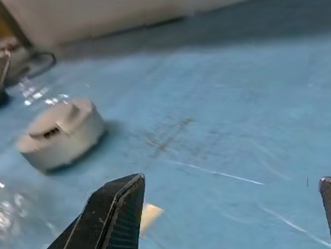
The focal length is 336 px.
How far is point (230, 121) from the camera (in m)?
0.289
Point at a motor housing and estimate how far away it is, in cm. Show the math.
Location: (61, 134)
Edges: (26, 157), (98, 111)
Span in the image = sqrt((98 - 26)^2 + (157 - 111)^2) = 85 px
Real span: about 8.4 cm
Distance = focal length * real span / span in the image = 336 * 8.4 / 85 = 33.2 cm
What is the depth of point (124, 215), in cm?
8.0
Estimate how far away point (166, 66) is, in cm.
46.7
